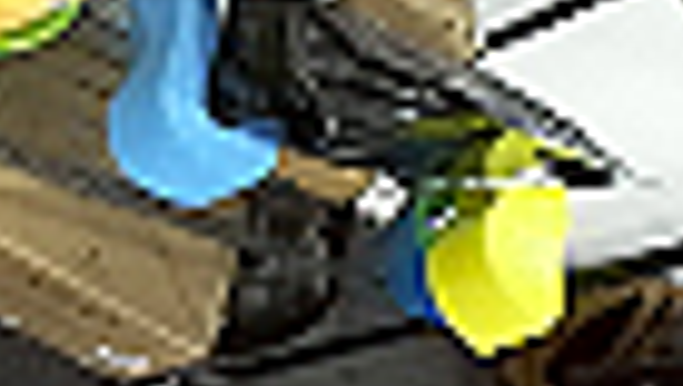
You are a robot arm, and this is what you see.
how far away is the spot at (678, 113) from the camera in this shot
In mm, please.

1187 millimetres.

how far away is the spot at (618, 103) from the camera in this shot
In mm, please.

1180 millimetres.

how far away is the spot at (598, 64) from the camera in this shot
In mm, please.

1115 millimetres.

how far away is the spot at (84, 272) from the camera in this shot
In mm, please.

892 millimetres.

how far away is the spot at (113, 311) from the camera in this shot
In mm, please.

913 millimetres.

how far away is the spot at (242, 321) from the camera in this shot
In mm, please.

1092 millimetres.

